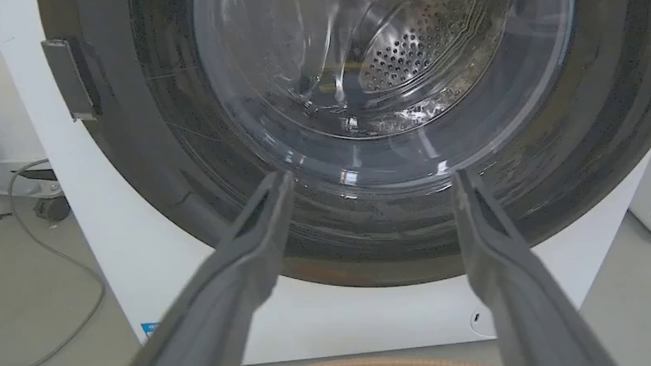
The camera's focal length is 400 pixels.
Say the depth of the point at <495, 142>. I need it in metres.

The depth of the point at <495, 142> is 0.374 m.

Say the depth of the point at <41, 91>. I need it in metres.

The depth of the point at <41, 91> is 0.352 m.

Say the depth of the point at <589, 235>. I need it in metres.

The depth of the point at <589, 235> is 0.459 m.

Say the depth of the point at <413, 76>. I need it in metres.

The depth of the point at <413, 76> is 0.384 m.

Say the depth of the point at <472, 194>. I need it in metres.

The depth of the point at <472, 194> is 0.090 m.

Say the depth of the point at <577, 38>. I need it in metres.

The depth of the point at <577, 38> is 0.297 m.

